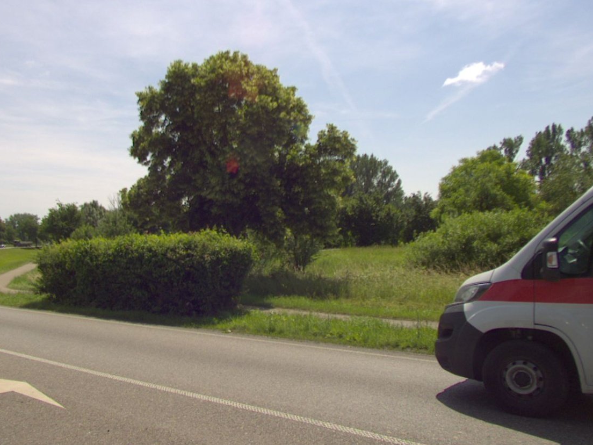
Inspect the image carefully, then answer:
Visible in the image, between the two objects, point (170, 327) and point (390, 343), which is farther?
point (170, 327)

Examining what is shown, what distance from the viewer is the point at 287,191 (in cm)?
1989

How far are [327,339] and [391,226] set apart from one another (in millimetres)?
38520

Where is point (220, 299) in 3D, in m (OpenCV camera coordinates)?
(-1.77, 1.74, 12.35)

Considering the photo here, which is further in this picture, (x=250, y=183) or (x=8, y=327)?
(x=250, y=183)

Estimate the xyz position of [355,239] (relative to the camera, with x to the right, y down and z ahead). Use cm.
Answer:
(505, 143, 4810)

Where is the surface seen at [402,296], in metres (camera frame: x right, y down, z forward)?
(2.99, 2.08, 15.90)

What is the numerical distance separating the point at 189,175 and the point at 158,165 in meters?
1.36

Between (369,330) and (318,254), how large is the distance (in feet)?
65.5

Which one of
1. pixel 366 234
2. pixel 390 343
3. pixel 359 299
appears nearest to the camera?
pixel 390 343

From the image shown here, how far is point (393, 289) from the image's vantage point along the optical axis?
648 inches

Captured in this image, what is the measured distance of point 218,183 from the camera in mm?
17619

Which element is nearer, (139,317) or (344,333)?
(344,333)

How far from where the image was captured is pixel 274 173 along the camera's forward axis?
66.2 ft

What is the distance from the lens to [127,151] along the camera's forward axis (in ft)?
68.7

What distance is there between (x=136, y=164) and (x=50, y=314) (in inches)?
333

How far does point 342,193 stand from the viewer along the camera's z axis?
2091 centimetres

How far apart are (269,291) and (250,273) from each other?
5024 millimetres

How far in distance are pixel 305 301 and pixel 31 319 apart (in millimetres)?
7713

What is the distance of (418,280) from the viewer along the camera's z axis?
57.0 ft

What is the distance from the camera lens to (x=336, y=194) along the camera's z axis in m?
21.1

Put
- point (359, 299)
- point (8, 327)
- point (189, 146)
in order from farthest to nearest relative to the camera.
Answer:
point (189, 146)
point (359, 299)
point (8, 327)

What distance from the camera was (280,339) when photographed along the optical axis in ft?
32.0
